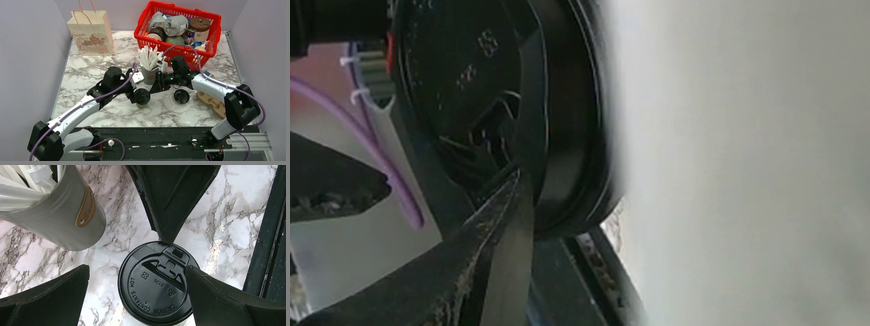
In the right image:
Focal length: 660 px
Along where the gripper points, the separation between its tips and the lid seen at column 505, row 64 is 31 mm.
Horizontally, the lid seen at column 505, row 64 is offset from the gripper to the left.
